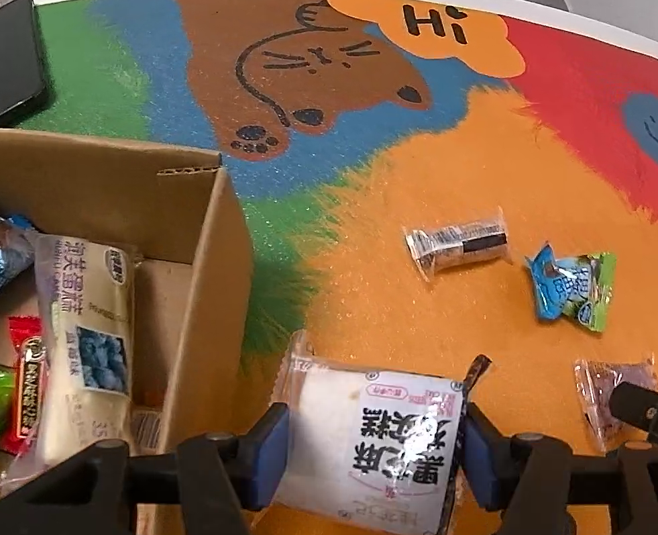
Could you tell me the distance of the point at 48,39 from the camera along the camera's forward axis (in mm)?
334

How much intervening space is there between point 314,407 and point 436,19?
0.355 metres

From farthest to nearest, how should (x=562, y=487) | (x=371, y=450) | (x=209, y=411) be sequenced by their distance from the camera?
(x=209, y=411)
(x=371, y=450)
(x=562, y=487)

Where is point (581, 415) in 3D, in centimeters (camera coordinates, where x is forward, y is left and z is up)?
(25.5, -14.6, -8.6)

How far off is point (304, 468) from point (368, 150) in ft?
0.726

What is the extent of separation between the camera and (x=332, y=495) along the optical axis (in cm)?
13.4

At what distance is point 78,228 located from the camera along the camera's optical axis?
0.235 metres

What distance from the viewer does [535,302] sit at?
26.4 centimetres

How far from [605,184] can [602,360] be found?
0.137m

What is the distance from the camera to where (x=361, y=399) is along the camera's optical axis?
5.48 inches

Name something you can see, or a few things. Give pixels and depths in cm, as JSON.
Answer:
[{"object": "black phone", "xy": [2, 62], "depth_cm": 30.7}, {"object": "cardboard box", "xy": [206, 284], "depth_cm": 16.4}, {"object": "long blueberry cake packet", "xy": [89, 331], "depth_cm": 18.9}, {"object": "white cake packet", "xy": [381, 445], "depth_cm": 13.2}]

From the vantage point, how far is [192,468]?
0.286ft

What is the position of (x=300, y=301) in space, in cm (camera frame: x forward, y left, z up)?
(26.7, 1.5, -1.8)

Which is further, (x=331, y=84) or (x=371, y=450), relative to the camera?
(x=331, y=84)

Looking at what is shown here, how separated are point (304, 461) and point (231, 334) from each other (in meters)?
0.079

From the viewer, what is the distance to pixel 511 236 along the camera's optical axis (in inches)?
11.72

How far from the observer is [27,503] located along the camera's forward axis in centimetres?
6.6

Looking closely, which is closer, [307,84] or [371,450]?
[371,450]
